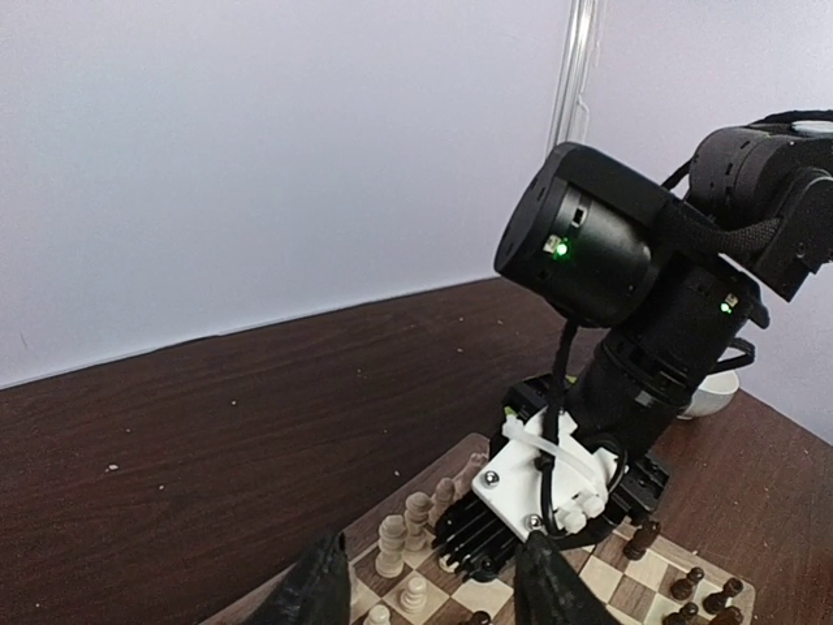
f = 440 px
Q1. How far across, left or right, is the dark pawn located at (683, 586) from the jaws?
1. left: 177 mm 2. right: 177 mm
A1. 2

Q2. To grab the board located at (634, 589), do I steer left or right?
1. right 2. left
A2. 1

Q3. From the hand camera, give the dark pawn located at (683, 586)'s vertical offset from the gripper centerline.
1. up: 176 mm 2. down: 176 mm
A3. 2

Q4. Need depth of the board located at (634, 589) from the camera.
1. 244 mm 2. 60 mm 3. 491 mm 4. 121 mm
A4. 1

Q5. How far forward until the jaws are level with the dark pawn located at (683, 586)?
1. 152 mm 2. 77 mm
A5. 2

